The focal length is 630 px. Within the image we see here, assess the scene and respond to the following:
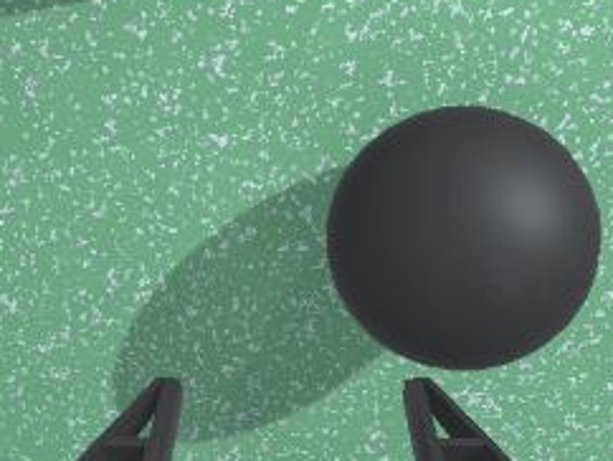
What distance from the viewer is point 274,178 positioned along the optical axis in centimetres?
18.8

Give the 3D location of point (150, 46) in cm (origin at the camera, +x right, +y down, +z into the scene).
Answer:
(-4.4, -5.1, 17.5)

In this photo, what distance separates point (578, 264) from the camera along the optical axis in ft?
0.443

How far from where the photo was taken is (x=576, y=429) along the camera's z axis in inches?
8.65

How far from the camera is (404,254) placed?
133 millimetres

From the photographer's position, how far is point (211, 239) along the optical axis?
0.636 feet

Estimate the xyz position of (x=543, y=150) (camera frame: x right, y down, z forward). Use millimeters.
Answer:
(50, -17, 137)

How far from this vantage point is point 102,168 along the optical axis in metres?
0.186

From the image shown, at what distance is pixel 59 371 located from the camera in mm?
208

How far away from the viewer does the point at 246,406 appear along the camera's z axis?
8.44 inches
